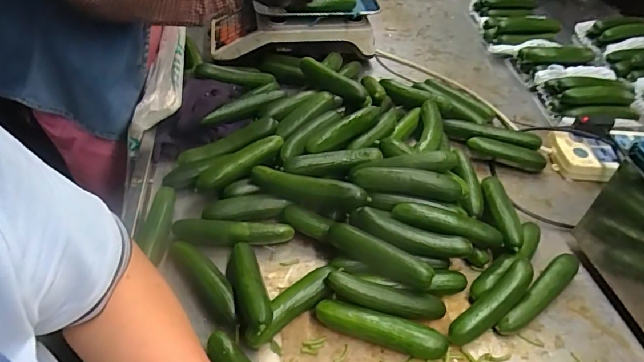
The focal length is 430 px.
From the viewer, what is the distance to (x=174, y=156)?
0.65 m

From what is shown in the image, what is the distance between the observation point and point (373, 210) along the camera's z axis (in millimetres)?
517

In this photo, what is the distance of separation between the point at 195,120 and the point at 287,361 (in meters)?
0.37

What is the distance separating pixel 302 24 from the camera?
0.79m

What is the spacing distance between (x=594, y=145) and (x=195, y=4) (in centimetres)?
64.2

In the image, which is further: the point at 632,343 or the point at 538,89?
the point at 538,89

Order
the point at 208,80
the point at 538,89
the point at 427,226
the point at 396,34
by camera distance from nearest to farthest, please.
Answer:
the point at 427,226 < the point at 208,80 < the point at 538,89 < the point at 396,34

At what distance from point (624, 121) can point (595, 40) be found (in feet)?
1.02

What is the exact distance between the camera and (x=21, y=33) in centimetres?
66.3

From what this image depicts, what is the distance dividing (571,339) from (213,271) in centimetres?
40.8

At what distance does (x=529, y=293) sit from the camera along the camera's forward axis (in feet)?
1.61

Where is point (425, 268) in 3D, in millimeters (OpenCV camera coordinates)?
(113, 95, 472)

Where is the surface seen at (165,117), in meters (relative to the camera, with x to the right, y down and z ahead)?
(-0.237, -0.096, 0.658)

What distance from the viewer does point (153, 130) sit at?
676 mm

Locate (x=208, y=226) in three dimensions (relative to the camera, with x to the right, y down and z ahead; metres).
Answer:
(-0.142, 0.057, 0.544)

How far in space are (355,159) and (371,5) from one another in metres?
0.37

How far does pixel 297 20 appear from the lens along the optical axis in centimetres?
78.7

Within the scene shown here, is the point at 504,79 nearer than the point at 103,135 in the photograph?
No

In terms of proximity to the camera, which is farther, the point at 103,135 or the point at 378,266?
the point at 103,135

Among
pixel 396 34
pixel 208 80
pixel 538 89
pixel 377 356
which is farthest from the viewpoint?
pixel 396 34

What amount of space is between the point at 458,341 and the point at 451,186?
183mm

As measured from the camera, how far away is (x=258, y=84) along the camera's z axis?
30.15 inches

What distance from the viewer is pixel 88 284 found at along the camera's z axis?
290 mm
